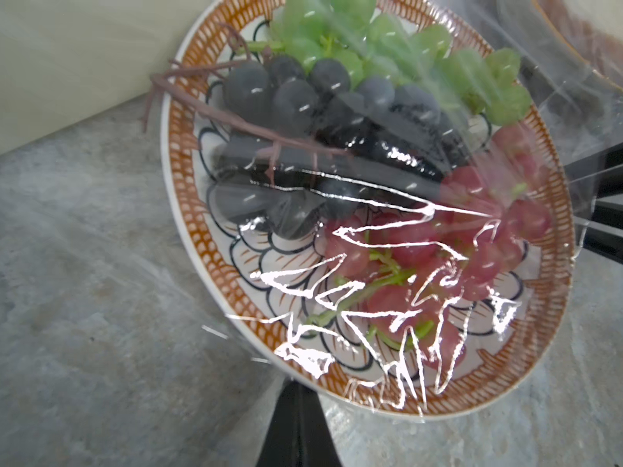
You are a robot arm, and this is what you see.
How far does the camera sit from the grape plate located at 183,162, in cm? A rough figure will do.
9
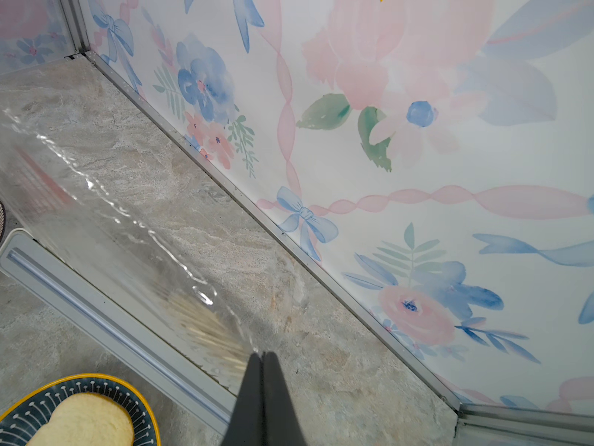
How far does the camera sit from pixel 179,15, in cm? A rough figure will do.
40
